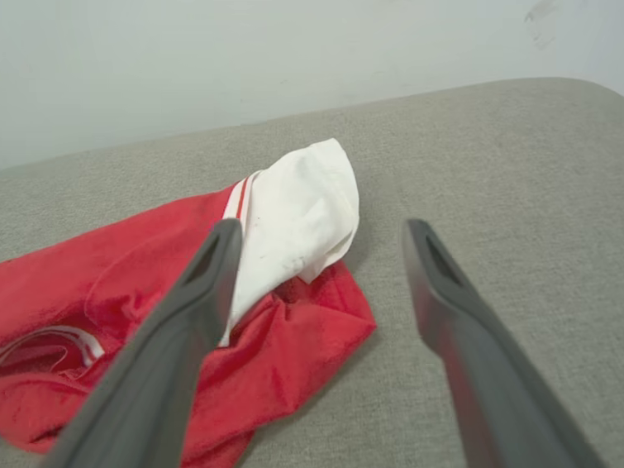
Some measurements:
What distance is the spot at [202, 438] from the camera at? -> 18.4 cm
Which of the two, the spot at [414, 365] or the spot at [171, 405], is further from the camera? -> the spot at [414, 365]
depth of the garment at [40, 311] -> 19.6 cm
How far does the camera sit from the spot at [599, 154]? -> 31.2 cm
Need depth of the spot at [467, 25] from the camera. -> 53.3 cm
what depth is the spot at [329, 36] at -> 53.5 cm
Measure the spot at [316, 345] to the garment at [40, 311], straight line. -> 13.4 cm
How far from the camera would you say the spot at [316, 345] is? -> 20.0 cm
